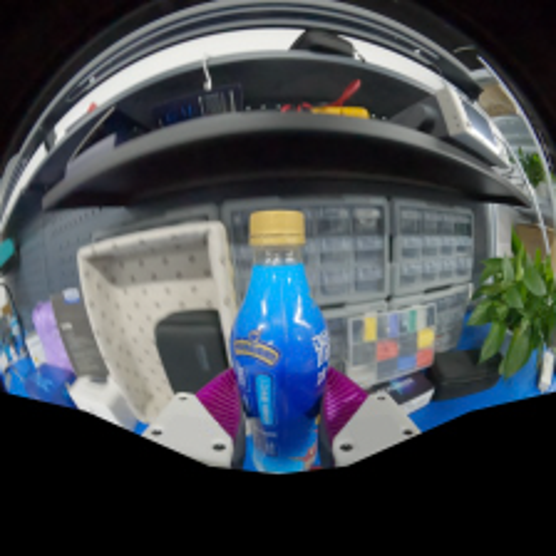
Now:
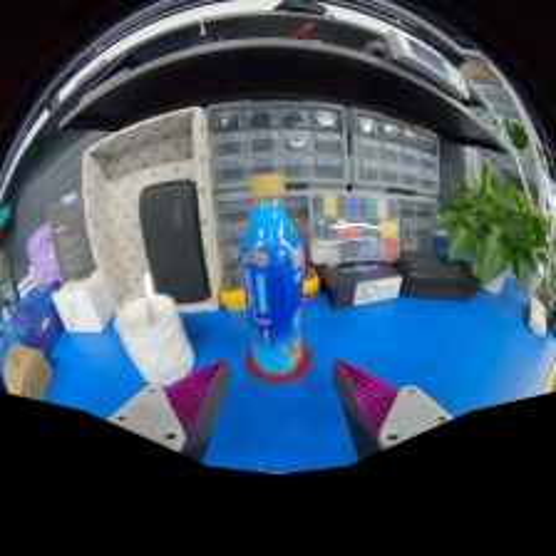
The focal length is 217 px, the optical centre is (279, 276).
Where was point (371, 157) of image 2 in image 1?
[411, 260]
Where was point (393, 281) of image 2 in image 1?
[426, 395]
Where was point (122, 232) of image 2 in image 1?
[138, 343]
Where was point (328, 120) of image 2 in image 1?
[370, 220]
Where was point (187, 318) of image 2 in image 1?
hidden
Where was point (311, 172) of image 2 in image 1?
[350, 288]
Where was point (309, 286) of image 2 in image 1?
hidden
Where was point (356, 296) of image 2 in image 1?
hidden
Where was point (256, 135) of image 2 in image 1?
hidden
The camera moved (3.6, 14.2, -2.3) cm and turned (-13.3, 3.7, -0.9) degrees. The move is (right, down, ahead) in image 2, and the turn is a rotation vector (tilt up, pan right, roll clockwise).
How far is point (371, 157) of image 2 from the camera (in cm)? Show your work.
In image 1: (411, 260)
Lens distortion: too large to triangulate
Estimated depth ≈ 38.1 cm
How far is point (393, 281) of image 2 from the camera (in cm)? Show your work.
In image 1: (426, 395)
Lens distortion: too large to triangulate
Estimated depth ≈ 36.1 cm
